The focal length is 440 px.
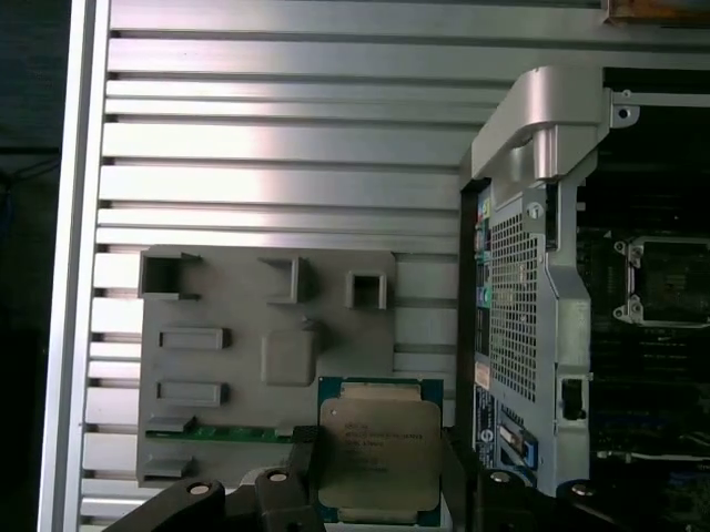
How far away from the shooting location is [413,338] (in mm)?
385

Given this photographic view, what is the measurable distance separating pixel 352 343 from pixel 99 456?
0.802 ft

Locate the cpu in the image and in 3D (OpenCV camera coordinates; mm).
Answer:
(377,449), at (9, 62, 152)

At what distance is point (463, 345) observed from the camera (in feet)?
1.202

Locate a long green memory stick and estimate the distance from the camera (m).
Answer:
(234, 433), 0.361 m

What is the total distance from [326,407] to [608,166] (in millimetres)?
333

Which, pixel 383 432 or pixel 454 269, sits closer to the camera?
pixel 383 432

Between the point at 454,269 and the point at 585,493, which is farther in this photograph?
the point at 454,269

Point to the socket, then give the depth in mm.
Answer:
[666,283], 361 mm

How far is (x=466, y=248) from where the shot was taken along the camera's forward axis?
369mm

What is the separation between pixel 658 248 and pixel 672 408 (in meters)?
0.132

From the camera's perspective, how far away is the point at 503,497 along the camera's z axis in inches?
4.03

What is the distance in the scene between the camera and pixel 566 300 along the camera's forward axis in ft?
0.705

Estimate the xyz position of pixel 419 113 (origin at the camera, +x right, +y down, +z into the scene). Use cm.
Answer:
(6.1, -14.2, 39.6)

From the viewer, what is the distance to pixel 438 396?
0.527 ft

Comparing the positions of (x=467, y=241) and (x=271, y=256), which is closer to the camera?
(x=271, y=256)

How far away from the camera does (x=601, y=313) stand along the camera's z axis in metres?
0.362

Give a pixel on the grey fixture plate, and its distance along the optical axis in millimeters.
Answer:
(267,355), 241 millimeters

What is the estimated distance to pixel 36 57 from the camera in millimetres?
1293

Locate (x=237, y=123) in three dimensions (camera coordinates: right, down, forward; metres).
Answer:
(-0.104, -0.134, 0.399)

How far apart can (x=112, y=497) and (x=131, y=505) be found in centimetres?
1.9
